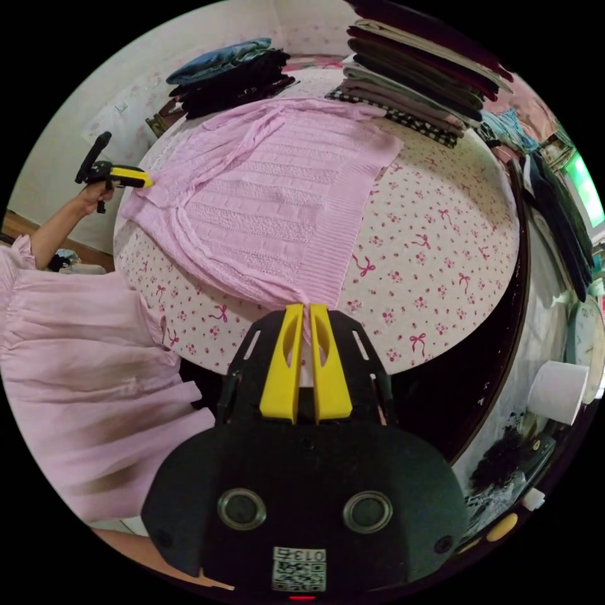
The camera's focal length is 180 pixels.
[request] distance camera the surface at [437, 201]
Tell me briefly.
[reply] Roughly 9.0 inches.
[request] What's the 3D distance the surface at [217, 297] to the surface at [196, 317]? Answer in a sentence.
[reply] It comes to 2.0 inches.
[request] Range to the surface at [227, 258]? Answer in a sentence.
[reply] The depth is 9.9 inches.
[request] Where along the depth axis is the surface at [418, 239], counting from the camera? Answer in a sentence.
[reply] The depth is 8.9 inches.
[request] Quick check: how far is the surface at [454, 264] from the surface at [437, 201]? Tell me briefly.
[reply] About 4.8 inches apart.
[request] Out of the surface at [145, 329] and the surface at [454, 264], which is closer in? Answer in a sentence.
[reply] It's the surface at [454, 264].
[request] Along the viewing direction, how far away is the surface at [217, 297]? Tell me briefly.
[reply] 9.9 inches.
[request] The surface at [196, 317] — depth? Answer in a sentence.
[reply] I'd say 10.0 inches.
